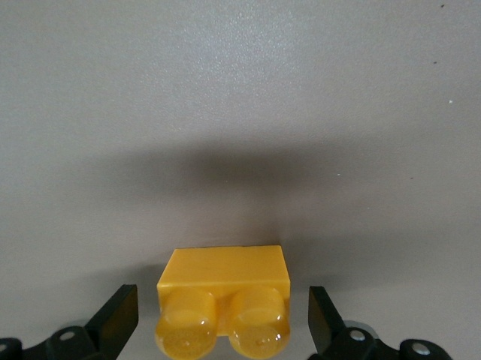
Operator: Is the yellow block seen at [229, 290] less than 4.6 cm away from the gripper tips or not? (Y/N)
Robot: Y
